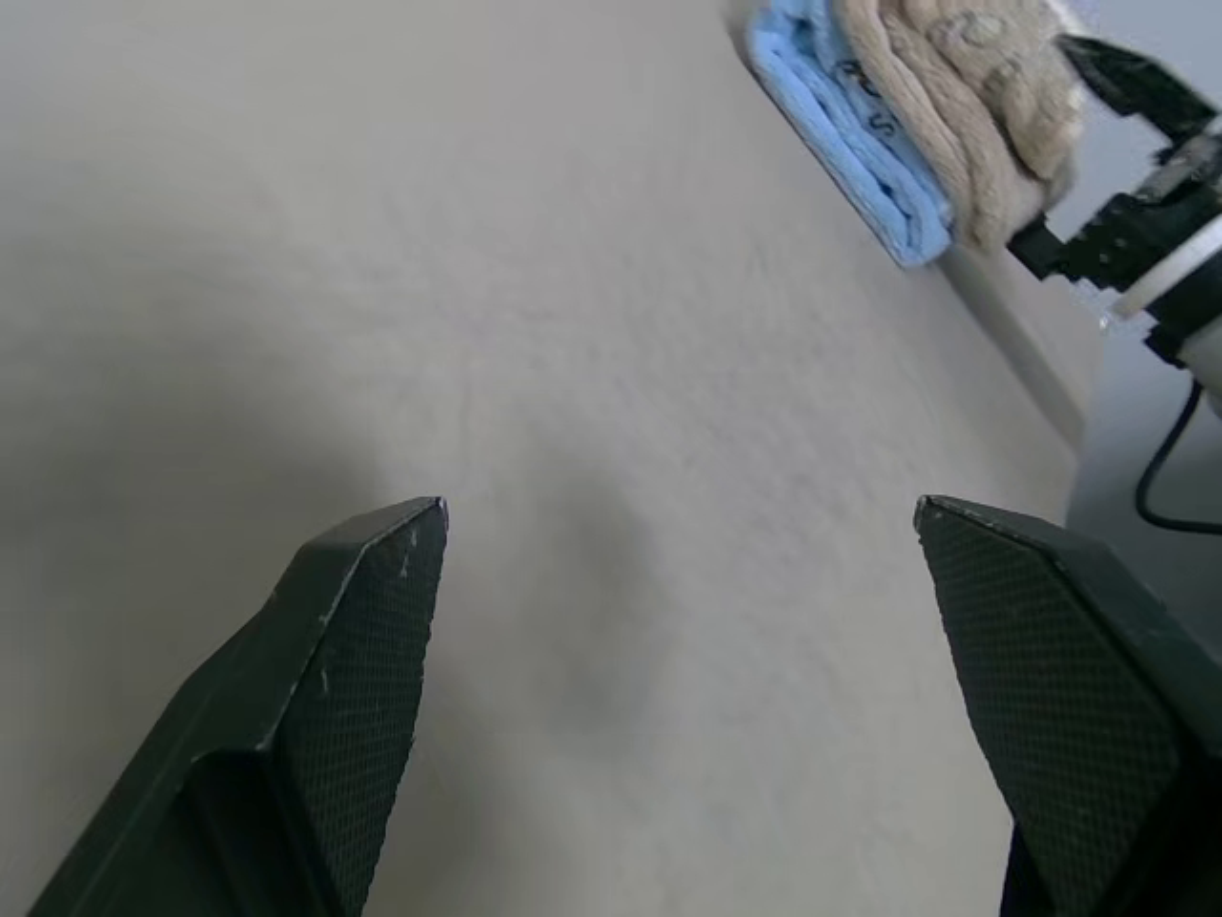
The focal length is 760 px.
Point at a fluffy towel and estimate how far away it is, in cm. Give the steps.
Location: (982, 90)
Edges: (907, 129), (1053, 46)
Apparent size = √((1053 - 907)² + (129 - 46)²) = 168 px
True size ≈ 7.6 cm
Depth = focal length × true size / apparent size = 760 × 7.6 / 168 = 34.4 cm
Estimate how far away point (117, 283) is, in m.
0.122
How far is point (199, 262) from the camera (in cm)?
13.3
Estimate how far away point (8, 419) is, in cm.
10.3
